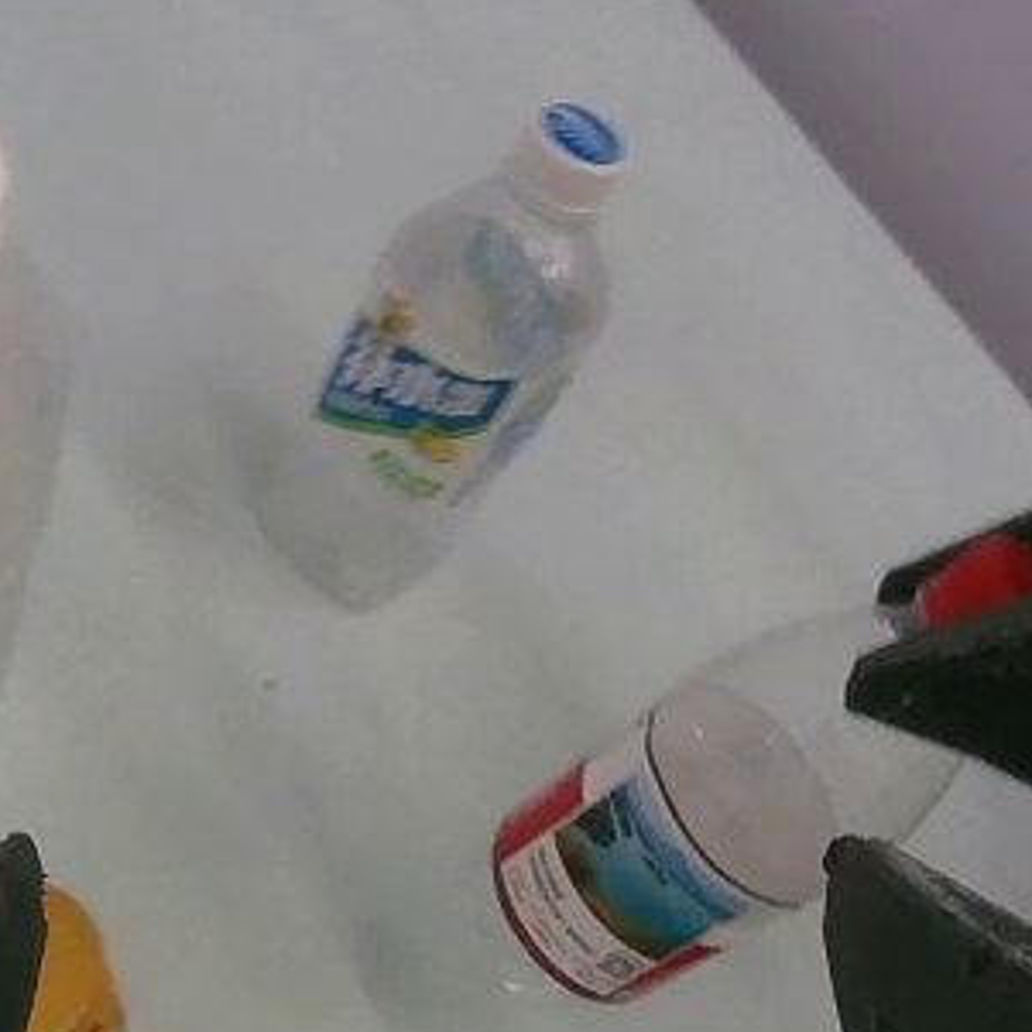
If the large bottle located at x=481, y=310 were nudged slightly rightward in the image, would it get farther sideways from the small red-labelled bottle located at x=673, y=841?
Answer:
no
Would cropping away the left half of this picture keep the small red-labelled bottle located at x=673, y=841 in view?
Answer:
yes
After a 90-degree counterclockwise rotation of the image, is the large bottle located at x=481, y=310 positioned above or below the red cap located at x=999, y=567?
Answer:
below
